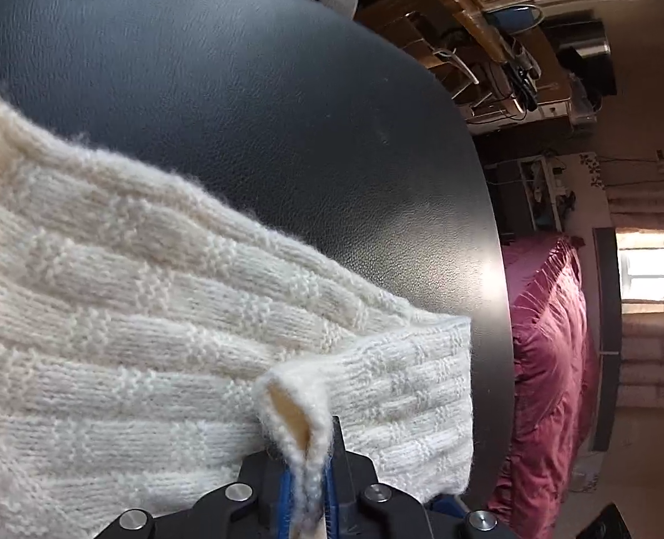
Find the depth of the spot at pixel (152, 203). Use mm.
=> 99 mm.
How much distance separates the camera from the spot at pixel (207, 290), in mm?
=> 110 mm or so.
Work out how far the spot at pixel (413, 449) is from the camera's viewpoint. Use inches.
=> Maybe 6.3 in.
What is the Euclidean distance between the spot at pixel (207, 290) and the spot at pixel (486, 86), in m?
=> Close to 1.369 m.
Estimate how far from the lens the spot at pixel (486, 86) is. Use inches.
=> It's roughly 42.3 in from the lens.
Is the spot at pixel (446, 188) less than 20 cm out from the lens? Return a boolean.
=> false
